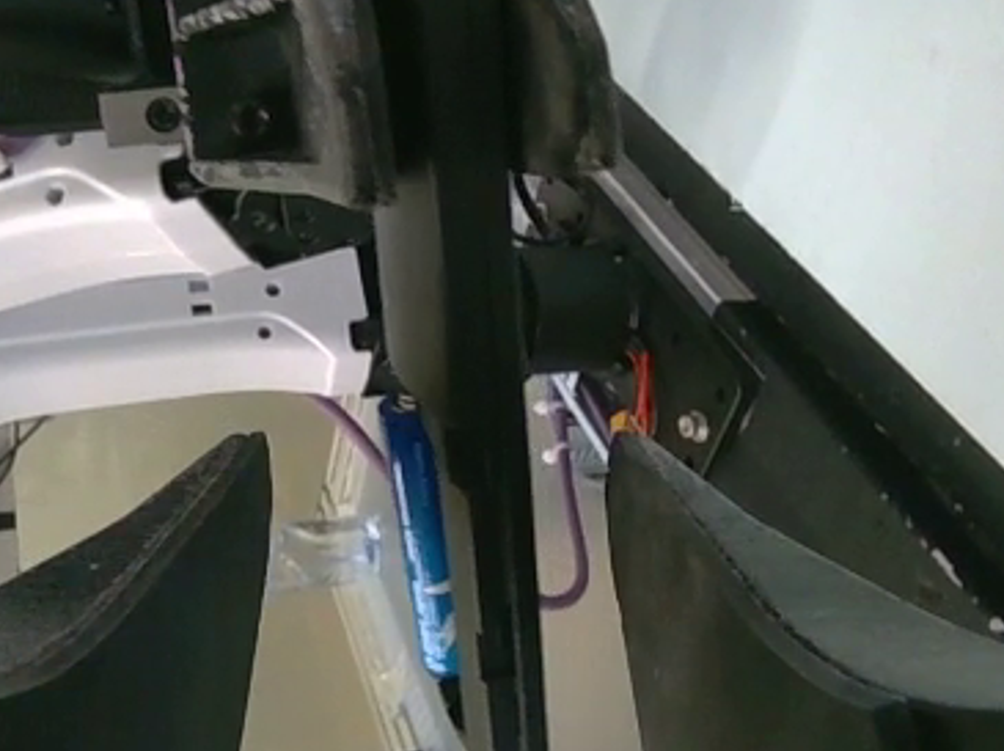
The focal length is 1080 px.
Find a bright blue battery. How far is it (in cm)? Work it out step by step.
Pixel: (408, 438)
Opposite edges: (401, 396), (449, 678)
Apparent span = √((449 - 401)² + (678 - 396)²) = 286 px
Physical span ≈ 3.9 cm
Distance = focal length × physical span / apparent span = 1080 × 3.9 / 286 = 14.7 cm
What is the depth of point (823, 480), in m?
0.415
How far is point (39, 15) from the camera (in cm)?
21.9
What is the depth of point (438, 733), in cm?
80.0
